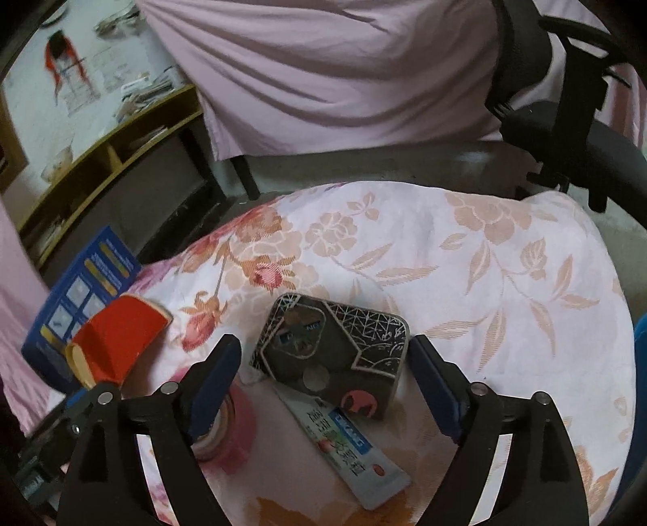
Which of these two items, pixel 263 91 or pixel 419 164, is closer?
pixel 263 91

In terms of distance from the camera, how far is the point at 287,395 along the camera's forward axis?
0.12 meters

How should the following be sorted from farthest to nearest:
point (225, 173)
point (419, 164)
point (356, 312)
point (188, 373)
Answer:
1. point (225, 173)
2. point (419, 164)
3. point (356, 312)
4. point (188, 373)

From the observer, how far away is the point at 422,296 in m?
0.12

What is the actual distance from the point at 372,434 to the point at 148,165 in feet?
4.55

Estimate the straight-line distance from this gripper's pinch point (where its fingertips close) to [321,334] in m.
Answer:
0.02

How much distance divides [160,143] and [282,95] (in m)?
0.50

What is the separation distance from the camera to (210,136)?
0.92m

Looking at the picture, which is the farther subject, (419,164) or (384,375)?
(419,164)

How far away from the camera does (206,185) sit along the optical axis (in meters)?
1.30

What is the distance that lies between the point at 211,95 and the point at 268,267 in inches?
39.98

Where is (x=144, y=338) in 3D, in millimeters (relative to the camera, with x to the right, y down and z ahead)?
(-116, 45, 130)

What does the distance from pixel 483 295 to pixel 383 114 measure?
2.647 feet

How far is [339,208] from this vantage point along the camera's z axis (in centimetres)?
17.3

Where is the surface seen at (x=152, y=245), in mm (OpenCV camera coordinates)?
(-852, -123, 1049)

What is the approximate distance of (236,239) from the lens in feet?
0.64

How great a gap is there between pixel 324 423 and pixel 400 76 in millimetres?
860

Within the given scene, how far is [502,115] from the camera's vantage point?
39.4 centimetres

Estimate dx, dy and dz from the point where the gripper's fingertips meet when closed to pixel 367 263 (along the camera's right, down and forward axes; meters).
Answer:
(0.026, -0.040, 0.016)

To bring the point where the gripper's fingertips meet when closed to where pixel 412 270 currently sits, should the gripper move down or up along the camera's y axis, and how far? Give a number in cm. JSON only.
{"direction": "up", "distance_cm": 3.7}

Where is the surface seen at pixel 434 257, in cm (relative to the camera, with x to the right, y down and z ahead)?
(6.4, -0.7, 12.9)

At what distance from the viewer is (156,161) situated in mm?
995

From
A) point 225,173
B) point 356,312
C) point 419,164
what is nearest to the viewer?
point 356,312

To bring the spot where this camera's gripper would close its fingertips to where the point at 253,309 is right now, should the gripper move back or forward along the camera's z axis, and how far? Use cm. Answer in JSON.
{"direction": "forward", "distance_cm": 2.4}

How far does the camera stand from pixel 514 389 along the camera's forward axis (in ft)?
0.26

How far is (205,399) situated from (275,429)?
0.161 feet
